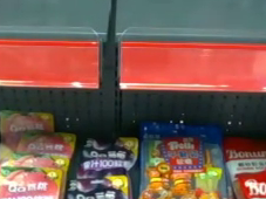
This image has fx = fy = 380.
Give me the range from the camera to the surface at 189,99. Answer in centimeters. 73.0
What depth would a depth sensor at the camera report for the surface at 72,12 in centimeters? 35.1
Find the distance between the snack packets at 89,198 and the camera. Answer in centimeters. 64.3
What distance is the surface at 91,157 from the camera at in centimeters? 70.5
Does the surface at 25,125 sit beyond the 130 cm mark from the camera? no
